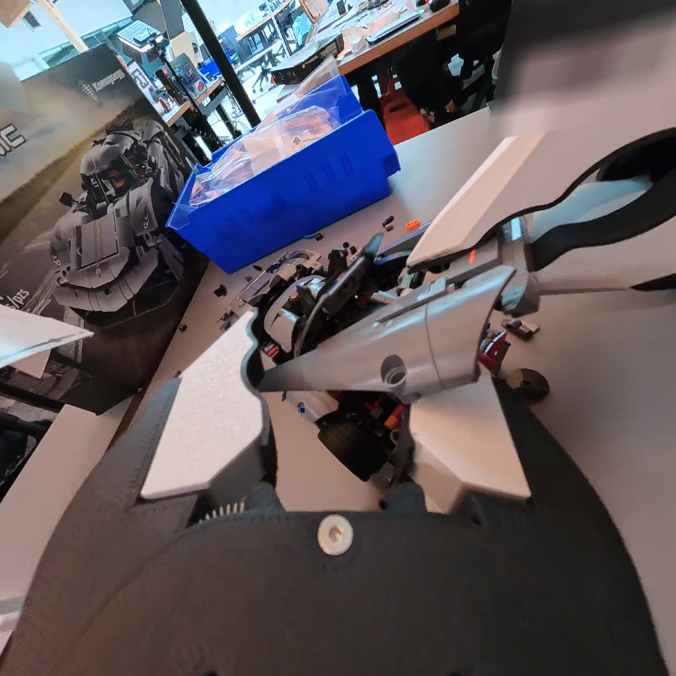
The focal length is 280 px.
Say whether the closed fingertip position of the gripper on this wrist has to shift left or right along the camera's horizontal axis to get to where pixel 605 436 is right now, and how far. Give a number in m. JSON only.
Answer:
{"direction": "right", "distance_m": 0.149}

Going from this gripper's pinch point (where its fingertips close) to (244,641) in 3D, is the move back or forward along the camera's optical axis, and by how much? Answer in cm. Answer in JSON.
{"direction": "back", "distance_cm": 11.3}

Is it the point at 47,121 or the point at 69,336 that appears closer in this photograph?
the point at 69,336

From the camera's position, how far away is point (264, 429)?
0.073 meters

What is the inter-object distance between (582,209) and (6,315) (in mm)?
329

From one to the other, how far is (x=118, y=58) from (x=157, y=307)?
346 millimetres

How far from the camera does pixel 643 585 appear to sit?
125 mm

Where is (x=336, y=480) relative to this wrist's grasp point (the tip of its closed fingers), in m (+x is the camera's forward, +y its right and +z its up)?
(0.052, -0.001, -0.118)

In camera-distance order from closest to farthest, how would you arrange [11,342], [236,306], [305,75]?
[11,342], [236,306], [305,75]

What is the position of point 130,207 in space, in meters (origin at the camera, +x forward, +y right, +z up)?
(0.376, -0.275, 0.172)

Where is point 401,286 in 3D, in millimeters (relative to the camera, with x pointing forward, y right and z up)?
(125, 28, 23)

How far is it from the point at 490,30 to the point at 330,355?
2.003 metres

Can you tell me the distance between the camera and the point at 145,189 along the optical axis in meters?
0.398

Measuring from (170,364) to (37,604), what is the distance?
365 mm

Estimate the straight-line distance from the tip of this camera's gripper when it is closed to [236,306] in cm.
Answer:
17.5

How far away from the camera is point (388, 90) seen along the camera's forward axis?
193.8 cm

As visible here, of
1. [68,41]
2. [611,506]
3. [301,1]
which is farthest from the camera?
[68,41]

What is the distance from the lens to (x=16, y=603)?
17.7cm

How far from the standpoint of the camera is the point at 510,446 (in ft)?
0.224

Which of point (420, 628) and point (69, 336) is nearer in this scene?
point (420, 628)

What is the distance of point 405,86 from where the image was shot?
145.6cm

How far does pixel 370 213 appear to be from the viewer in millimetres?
375

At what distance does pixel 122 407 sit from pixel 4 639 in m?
0.204

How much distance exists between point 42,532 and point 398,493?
0.425 metres

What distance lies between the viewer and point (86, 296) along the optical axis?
31.8 centimetres

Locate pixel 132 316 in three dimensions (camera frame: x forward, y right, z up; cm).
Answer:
(36.1, -26.2, 2.8)

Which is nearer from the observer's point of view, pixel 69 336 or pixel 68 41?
pixel 69 336
